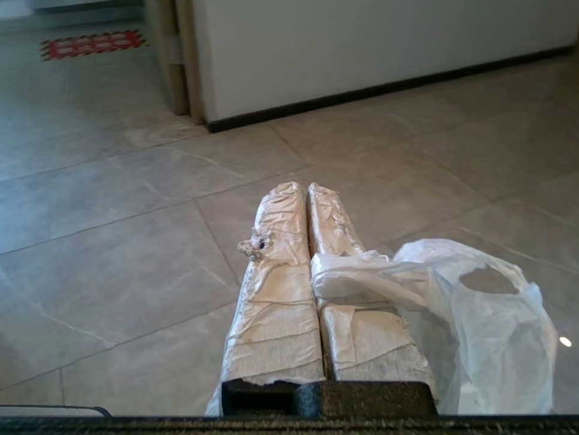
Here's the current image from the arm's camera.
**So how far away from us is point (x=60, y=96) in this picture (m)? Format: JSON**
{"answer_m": 1.77}

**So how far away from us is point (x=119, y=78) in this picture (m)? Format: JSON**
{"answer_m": 1.96}

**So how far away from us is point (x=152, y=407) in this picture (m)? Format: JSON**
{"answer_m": 0.73}

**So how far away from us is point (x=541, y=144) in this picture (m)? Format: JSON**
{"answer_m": 1.53}

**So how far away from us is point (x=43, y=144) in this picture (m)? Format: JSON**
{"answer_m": 1.44}

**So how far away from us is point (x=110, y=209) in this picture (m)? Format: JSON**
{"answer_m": 1.16}

